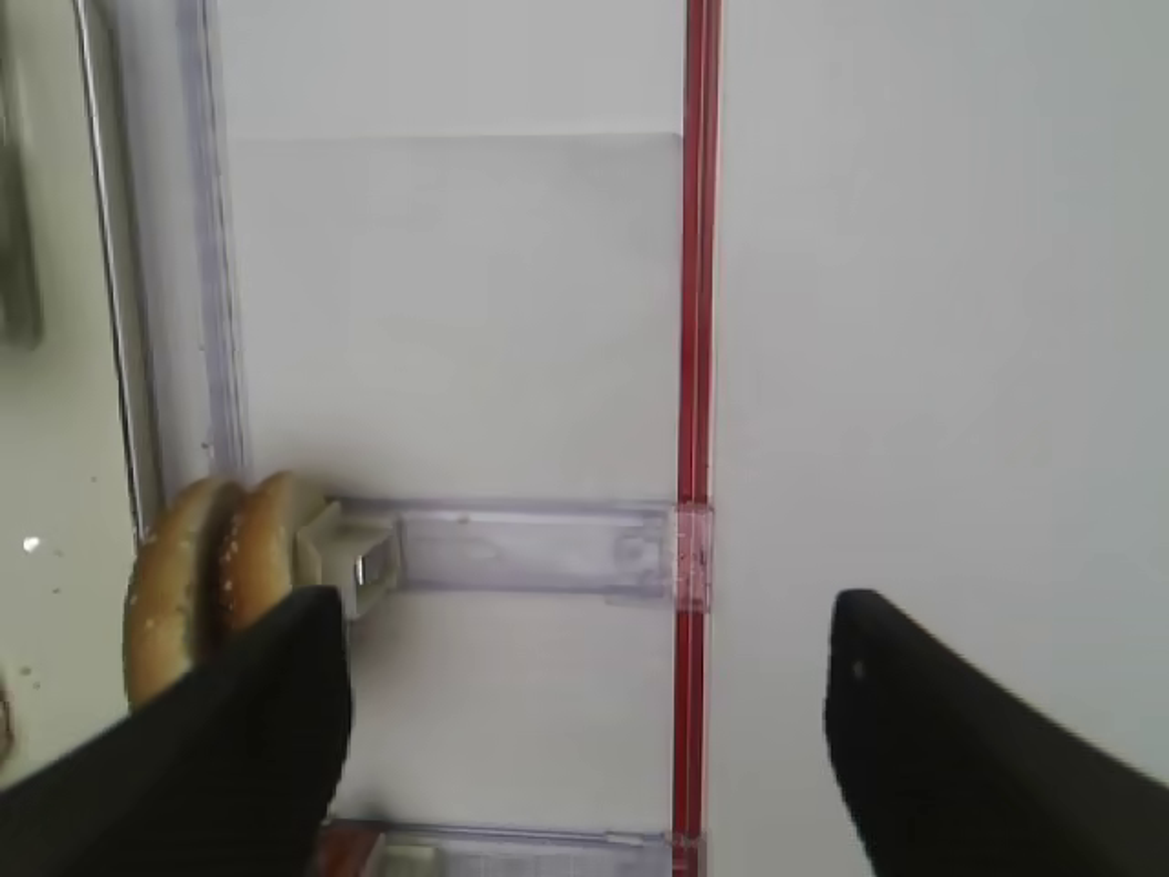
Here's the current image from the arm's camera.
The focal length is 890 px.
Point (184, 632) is 8.5 centimeters above the tabletop.
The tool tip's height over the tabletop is 18.7 centimeters.
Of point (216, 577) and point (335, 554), point (216, 577) is higher.
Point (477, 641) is 0.0 centimeters above the tabletop.
